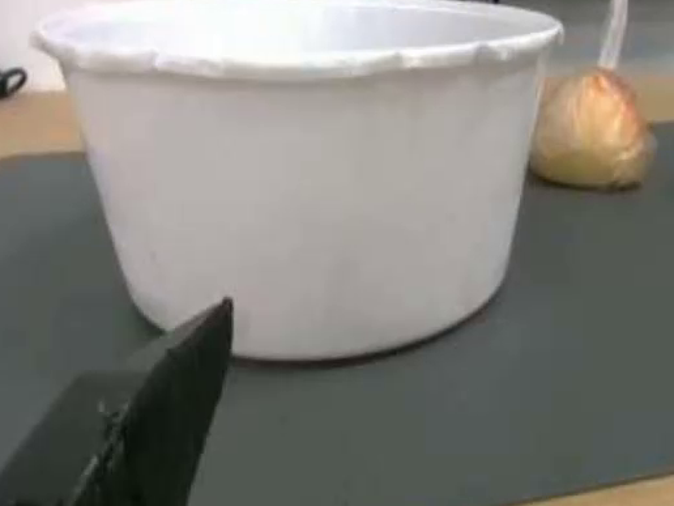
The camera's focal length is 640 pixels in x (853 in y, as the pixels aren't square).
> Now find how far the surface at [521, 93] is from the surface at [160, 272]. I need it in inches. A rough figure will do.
~6in
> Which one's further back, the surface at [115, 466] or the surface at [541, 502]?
My answer is the surface at [541, 502].
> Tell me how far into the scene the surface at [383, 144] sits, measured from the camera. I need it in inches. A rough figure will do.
Roughly 9in from the viewpoint.
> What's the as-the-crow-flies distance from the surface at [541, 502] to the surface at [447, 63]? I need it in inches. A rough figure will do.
Straight line: 5in.
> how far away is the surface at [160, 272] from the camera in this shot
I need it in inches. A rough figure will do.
Roughly 11in.
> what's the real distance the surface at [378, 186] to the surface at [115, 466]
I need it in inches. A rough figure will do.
Close to 6in.
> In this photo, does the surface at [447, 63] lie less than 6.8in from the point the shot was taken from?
no
